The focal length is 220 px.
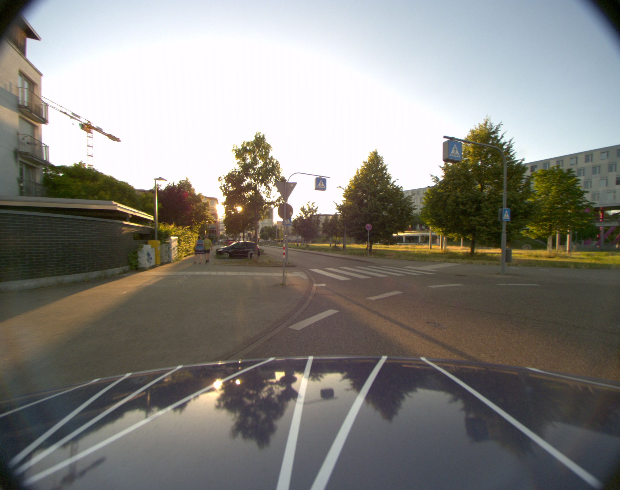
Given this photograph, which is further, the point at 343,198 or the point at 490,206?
the point at 343,198

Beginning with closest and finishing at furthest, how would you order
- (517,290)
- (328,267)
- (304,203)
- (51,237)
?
1. (51,237)
2. (517,290)
3. (328,267)
4. (304,203)

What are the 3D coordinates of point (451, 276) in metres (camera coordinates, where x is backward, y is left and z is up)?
(-11.28, -7.29, -1.50)

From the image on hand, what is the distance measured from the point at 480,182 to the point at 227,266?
18854 millimetres

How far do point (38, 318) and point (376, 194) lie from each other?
21319 millimetres

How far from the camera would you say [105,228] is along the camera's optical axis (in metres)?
7.40

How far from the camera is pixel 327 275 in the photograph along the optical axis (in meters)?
11.1

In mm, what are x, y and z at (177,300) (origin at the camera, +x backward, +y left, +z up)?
(-5590, 3443, -1364)

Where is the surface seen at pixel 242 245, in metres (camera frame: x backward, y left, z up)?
(-18.17, 5.70, 0.16)

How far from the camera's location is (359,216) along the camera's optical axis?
2116 cm

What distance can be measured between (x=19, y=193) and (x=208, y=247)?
11.7m

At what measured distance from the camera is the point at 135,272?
9418mm

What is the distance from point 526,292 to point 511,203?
422 inches

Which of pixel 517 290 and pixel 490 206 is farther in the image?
pixel 490 206

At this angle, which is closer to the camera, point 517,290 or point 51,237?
point 51,237

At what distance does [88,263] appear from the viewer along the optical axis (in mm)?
6803

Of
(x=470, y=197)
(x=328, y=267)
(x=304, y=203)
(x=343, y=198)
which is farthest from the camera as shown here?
(x=304, y=203)

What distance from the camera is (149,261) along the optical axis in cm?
990

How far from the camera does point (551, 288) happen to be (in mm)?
8067

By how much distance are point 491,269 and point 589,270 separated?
4777mm

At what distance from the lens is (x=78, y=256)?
651 cm

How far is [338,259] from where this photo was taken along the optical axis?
2049cm

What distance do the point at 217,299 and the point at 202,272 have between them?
4819 millimetres
